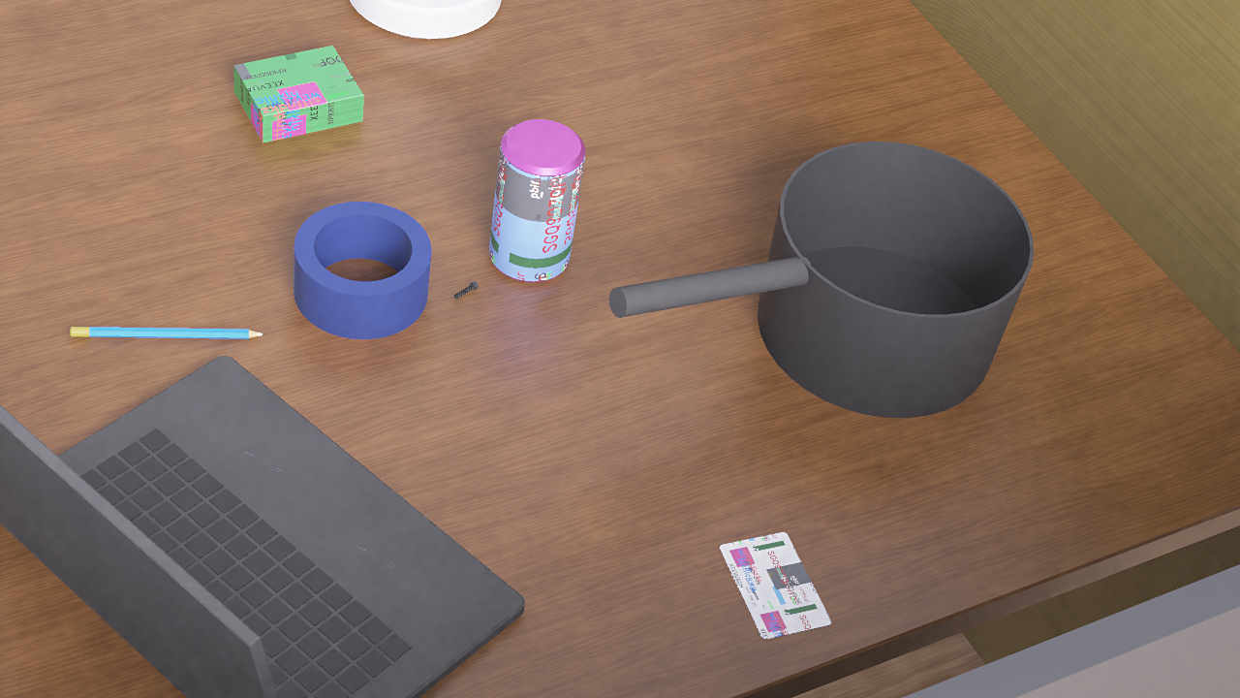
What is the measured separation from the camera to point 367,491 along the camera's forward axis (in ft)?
4.75

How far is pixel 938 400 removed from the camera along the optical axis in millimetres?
1579

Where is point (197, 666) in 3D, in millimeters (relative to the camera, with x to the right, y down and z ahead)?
(-260, 195, 1242)

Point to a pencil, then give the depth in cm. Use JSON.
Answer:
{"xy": [162, 333], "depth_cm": 153.6}

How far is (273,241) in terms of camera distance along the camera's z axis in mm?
1629

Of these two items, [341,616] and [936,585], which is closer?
[341,616]

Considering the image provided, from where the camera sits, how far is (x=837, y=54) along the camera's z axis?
6.235 feet

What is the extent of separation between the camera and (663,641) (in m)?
1.40

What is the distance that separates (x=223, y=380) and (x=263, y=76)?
0.34 m

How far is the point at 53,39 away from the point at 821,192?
0.69 m

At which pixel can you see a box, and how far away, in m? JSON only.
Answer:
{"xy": [297, 93], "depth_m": 1.714}

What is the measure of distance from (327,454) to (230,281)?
20.4 centimetres

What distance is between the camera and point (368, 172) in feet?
5.58

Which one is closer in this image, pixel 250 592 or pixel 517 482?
pixel 250 592

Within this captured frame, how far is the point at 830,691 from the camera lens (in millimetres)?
2211

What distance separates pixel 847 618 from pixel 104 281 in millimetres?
629

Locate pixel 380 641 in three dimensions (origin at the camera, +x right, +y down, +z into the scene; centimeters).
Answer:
(-16.1, 19.6, 135.9)

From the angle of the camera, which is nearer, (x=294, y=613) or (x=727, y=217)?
(x=294, y=613)

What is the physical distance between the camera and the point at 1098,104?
184.3 centimetres
